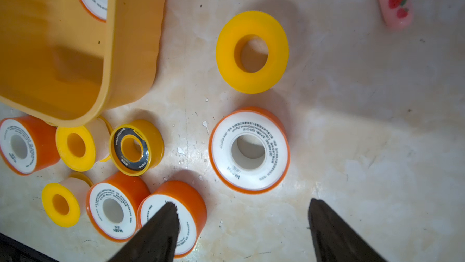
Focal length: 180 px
If the pink handle were moved to the other side of the yellow spool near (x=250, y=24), which way would it travel in the picture, right or left?
Left.

If a plate must go to the left of both the pink handle and the yellow spool in the image, which one must it go beside, the yellow spool or the pink handle?
The yellow spool.

